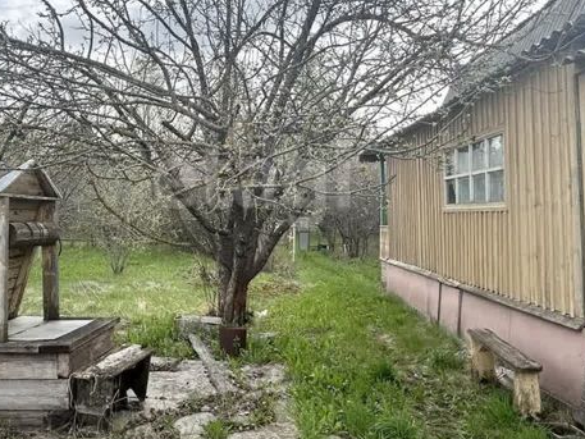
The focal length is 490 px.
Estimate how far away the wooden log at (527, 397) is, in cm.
376.8
